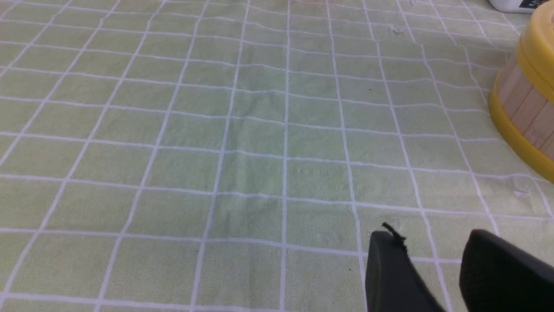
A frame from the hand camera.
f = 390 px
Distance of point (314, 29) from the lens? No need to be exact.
49 cm
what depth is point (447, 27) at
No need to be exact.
53 cm
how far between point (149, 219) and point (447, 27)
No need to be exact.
47 cm
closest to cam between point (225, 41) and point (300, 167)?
point (300, 167)
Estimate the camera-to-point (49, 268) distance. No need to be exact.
23 cm
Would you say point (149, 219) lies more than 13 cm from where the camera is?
yes
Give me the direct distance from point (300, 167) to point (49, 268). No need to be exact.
18 cm
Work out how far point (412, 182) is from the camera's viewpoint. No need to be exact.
31 cm
